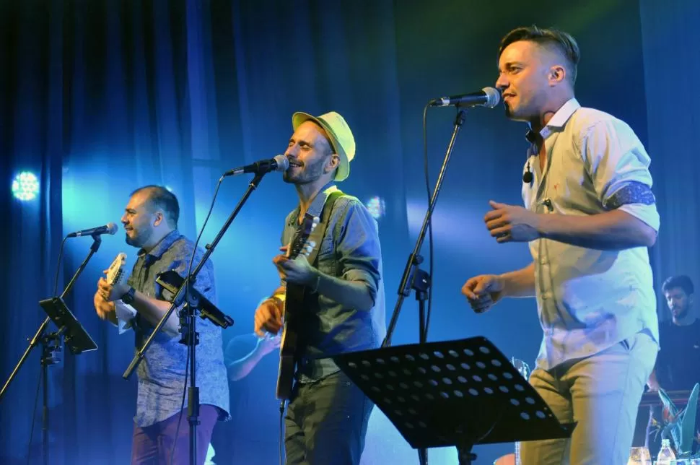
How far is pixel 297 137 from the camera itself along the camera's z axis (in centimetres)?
363

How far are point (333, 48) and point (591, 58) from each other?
1.82 metres

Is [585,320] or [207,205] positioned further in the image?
[207,205]

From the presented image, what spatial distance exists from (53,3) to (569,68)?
15.9 ft

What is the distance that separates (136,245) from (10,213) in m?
1.98

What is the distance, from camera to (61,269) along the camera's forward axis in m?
5.90

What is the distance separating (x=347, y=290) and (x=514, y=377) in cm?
122

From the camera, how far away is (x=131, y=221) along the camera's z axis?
15.2ft

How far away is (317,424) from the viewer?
298 centimetres

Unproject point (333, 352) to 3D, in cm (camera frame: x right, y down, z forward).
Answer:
(-7, 47, 308)

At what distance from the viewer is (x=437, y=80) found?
557cm

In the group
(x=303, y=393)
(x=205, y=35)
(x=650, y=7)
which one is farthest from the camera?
(x=205, y=35)

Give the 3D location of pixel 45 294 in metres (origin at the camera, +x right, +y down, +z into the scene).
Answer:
(-2.31, 0.47, 5.94)

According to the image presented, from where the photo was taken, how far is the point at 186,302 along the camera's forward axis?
3.54m

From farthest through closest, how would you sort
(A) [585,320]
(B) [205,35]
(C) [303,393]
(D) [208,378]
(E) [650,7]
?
(B) [205,35]
(E) [650,7]
(D) [208,378]
(C) [303,393]
(A) [585,320]

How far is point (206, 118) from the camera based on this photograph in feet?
19.2

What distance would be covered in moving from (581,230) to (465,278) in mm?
3266

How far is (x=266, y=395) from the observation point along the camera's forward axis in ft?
17.9

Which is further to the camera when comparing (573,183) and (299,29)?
(299,29)

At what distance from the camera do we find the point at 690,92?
4.91m

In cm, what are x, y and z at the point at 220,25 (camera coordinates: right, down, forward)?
(-99, -158, 599)

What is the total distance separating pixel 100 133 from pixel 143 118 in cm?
38
